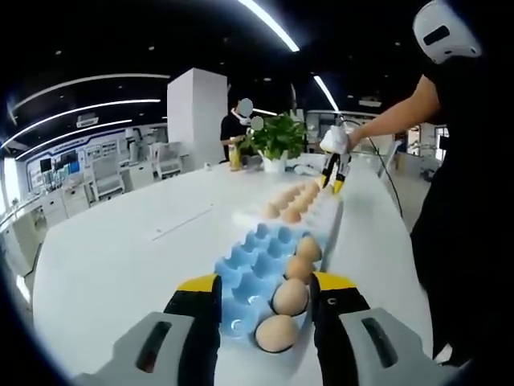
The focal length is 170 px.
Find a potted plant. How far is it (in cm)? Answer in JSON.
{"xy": [279, 141], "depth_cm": 79.7}
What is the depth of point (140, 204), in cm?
55.4
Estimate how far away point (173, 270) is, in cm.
25.3
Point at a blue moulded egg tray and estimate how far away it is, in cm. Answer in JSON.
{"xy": [252, 271], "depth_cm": 21.5}
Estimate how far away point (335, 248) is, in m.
0.306
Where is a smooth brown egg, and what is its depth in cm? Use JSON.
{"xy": [307, 248], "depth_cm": 24.3}
